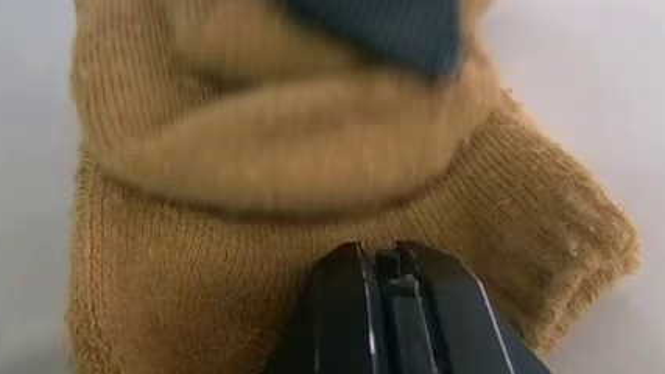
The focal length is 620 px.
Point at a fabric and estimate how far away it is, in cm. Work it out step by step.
Pixel: (251, 144)
Endpoints: (70, 301), (541, 132)
Size in the image = √((541 - 70)² + (301 - 132)²) = 500 px
Physical size ≈ 7.9 cm
Distance from the camera = focal length · physical size / size in the image = 620 · 7.9 / 500 = 9.8 cm
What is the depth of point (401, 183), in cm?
10.0
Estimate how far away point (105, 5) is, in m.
0.110
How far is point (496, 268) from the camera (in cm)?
10.1
